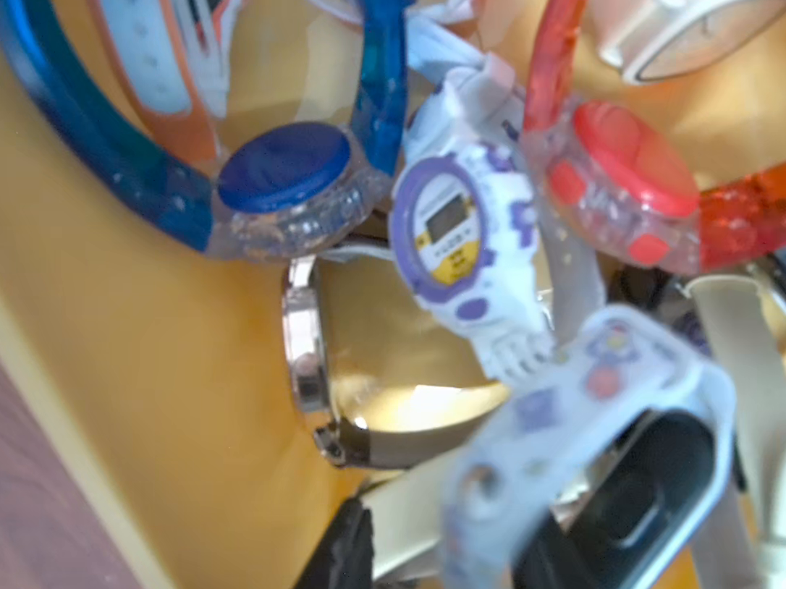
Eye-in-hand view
Laterally, the blurred white watch at <580, 425> lies away from the gripper tips by 2 cm right.
The blurred white watch at <580, 425> sits 7 cm from the camera.
